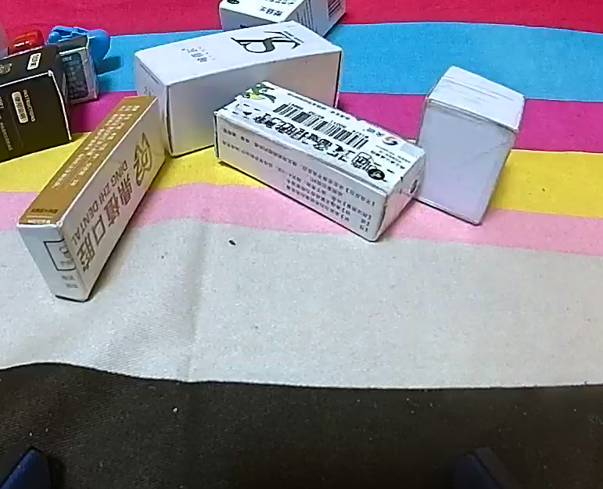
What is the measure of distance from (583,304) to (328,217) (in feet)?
0.32

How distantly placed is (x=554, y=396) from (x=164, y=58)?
187 millimetres

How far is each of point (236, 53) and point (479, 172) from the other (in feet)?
0.35

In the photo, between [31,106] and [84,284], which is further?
[31,106]

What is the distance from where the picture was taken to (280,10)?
0.22 metres

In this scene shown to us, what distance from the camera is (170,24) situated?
0.28m

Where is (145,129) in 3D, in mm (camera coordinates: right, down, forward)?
(-55, -43, 163)

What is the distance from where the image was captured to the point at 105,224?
143 mm

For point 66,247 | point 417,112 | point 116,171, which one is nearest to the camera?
point 66,247

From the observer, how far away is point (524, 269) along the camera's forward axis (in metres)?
0.16

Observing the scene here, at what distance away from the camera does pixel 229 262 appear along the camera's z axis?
0.15 metres

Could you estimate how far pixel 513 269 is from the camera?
158 mm

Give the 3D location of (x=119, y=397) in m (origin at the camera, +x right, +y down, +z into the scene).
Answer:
(-0.047, 0.039, 0.114)

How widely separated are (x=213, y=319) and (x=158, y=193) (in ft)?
0.20

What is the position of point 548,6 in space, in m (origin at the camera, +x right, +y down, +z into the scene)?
(0.169, -0.166, 0.267)

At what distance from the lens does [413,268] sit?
0.507ft

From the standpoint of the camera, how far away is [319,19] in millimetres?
246

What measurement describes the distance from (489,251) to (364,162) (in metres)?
0.06

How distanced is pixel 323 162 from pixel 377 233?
2.9 centimetres

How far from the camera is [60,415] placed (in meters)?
0.11

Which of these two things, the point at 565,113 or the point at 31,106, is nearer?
the point at 31,106

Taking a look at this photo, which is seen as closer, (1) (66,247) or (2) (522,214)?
(1) (66,247)

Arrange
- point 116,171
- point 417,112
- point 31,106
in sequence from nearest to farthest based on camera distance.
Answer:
1. point 116,171
2. point 31,106
3. point 417,112
